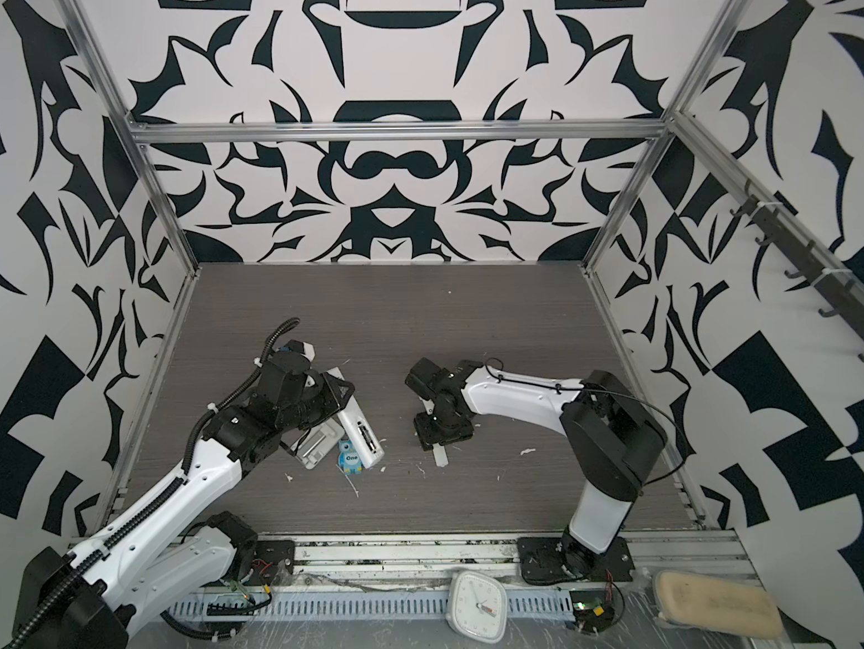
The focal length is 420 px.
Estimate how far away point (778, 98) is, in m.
0.705
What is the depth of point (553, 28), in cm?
81.0
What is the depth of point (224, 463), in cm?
51.0
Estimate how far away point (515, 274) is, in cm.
126.6
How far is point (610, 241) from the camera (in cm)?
117.3
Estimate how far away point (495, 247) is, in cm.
123.9
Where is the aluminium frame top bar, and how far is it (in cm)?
(137, 131), 93.6 cm
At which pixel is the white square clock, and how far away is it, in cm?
(477, 606), 68.2 cm
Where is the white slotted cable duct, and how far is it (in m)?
(397, 605), 0.715 m
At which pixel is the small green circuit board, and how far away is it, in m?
(594, 610), 0.710 m
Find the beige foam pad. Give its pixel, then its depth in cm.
(693, 599), 67.8 cm
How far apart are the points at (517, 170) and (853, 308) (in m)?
0.668
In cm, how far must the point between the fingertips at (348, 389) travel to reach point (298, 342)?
13.2
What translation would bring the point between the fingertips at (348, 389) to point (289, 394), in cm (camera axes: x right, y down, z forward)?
-7.3, -2.8, -18.7
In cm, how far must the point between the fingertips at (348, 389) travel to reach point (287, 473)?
23.5
